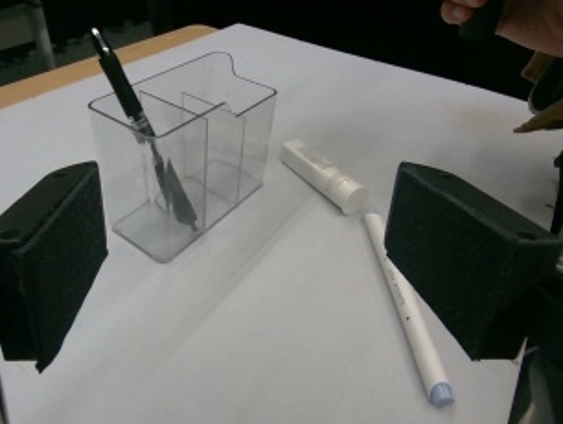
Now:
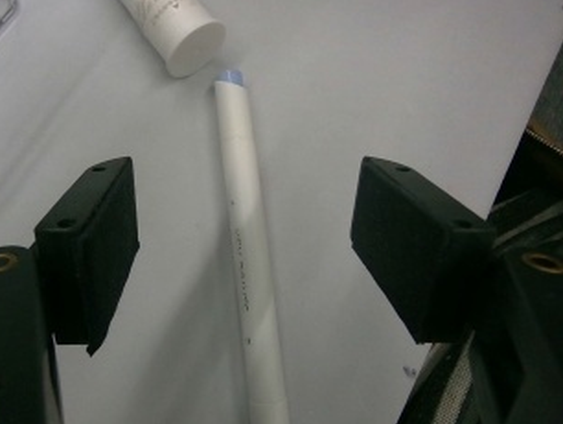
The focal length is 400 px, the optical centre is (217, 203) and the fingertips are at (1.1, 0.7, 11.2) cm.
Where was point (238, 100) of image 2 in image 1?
[380, 219]
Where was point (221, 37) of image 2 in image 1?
[367, 195]
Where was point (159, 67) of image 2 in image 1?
[332, 210]
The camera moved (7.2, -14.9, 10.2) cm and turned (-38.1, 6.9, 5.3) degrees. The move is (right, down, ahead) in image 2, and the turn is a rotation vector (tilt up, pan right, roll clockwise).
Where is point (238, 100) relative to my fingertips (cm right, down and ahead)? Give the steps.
In image 1: (380, 219)
Lens distortion: small
Corrected for the turn = (380, 219) rotated by (38.1, -6.9, -5.3) degrees = (343, -97)
Shift in y = -97 - 100 = -197 px
Pixels from centre = -97 - 203 = -300 px
Depth = (focal length * move down - pixels from centre * move ahead) / shift = (400 * (-14.9) - (-300) * 10.2) / (-197) = (-5960 - (-3060)) / (-197) = -2900 / (-197) = 14.7 cm
Right of the camera = (x - centre x) * depth / focal length = (238 - 217) * 14.7 / 400 = 0.8 cm
Down from the camera = (y - centre y) * depth / focal length = (100 - 203) * 14.7 / 400 = -3.8 cm
Offset = (right, down, depth) - fingertips = (0.8, -3.8, 14.7) - (1.1, 0.7, 11.2) = (-0.3, -4.5, 3.5) cm
Is that point where the fingertips would close? no
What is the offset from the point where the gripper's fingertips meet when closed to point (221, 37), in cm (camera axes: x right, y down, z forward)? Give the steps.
In image 1: (367, 195)
Lens distortion: small
Corrected for the turn = (367, 195) rotated by (38.1, -6.9, -5.3) degrees = (332, -133)
Shift in y = -133 - 37 = -170 px
Pixels from centre = -133 - 203 = -336 px
Depth = (focal length * move down - pixels from centre * move ahead) / shift = (400 * (-14.9) - (-336) * 10.2) / (-170) = (-5960 - (-3427.2)) / (-170) = -2532.8 / (-170) = 14.9 cm
Right of the camera = (x - centre x) * depth / focal length = (221 - 217) * 14.9 / 400 = 0.1 cm
Down from the camera = (y - centre y) * depth / focal length = (37 - 203) * 14.9 / 400 = -6.2 cm
Offset = (right, down, depth) - fingertips = (0.1, -6.2, 14.9) - (1.1, 0.7, 11.2) = (-1.0, -6.9, 3.7) cm
Is that point where the fingertips would close? no
